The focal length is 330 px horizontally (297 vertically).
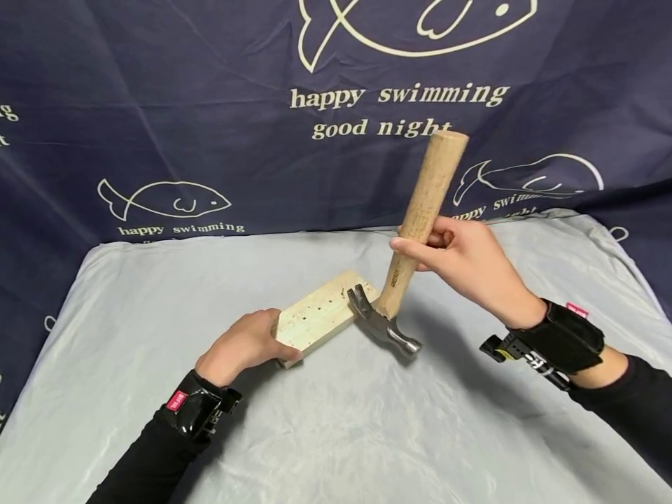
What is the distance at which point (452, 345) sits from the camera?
0.545 m

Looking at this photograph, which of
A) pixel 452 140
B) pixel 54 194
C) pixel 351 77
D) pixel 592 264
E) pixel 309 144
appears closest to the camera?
pixel 452 140

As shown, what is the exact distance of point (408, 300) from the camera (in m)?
0.608

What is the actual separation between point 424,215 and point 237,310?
0.379 metres

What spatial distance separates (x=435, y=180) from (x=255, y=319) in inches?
11.15

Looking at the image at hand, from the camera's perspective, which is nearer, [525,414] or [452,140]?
[452,140]

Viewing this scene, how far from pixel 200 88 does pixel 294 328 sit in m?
0.390

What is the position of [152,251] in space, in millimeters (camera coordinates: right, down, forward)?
(-383, -2, 641)

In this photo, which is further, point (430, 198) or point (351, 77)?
point (351, 77)

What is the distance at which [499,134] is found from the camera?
19.54 inches

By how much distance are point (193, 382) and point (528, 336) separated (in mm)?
340

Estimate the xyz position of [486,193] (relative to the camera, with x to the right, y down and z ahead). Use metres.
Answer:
(0.277, -0.121, 0.647)

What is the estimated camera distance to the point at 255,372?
19.91 inches

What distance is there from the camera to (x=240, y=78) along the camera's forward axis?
0.378m

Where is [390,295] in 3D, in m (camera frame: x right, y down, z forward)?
(0.073, 0.066, 0.457)

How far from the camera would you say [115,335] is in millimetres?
522

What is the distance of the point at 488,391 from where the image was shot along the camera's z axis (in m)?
0.501

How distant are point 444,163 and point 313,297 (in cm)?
31.7

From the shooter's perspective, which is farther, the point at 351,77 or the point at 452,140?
the point at 351,77

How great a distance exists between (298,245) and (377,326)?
0.870 ft

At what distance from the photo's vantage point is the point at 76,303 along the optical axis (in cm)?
55.4

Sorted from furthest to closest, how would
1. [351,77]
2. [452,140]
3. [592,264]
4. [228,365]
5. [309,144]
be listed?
[592,264] → [309,144] → [351,77] → [228,365] → [452,140]

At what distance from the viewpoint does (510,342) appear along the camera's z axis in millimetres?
353
